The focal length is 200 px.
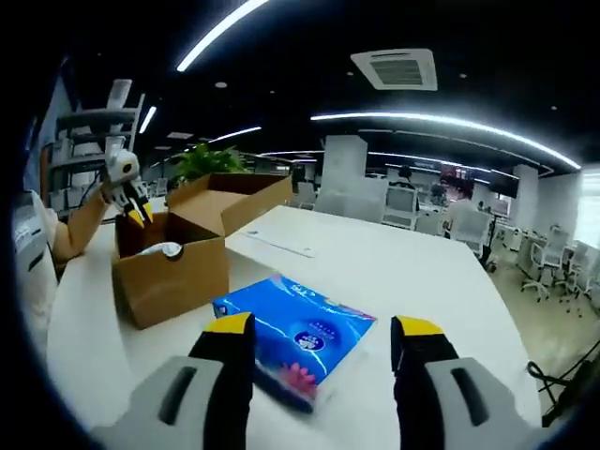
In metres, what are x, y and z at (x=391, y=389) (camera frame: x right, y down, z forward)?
(0.069, 0.148, 0.126)

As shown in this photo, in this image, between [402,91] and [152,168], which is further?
[152,168]

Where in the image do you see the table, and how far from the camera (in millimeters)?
[402, 273], 400 millimeters

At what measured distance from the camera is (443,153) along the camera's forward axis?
14.224ft

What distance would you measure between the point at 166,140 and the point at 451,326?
6.787 metres

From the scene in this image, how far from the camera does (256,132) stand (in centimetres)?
495.5

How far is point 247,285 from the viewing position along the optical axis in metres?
0.299

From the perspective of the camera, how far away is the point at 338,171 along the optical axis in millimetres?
5723

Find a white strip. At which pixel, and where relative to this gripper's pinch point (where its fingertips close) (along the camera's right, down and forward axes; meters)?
(281,246), offset (-0.102, -0.010, 0.384)

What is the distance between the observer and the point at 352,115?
11.595ft

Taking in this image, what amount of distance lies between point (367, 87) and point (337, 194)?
2437mm

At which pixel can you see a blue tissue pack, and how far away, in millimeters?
(295, 337), 130 millimeters

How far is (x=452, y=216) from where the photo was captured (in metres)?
2.083

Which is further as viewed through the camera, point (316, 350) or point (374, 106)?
point (374, 106)

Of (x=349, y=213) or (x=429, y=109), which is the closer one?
(x=349, y=213)

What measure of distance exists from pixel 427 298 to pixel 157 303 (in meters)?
0.410

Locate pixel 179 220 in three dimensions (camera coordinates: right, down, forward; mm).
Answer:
(-282, -16, 334)

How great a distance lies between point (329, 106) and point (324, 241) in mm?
3764

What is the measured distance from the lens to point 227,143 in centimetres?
516.7

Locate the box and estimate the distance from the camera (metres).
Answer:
(178,253), 0.186 metres

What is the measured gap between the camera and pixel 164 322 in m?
0.168
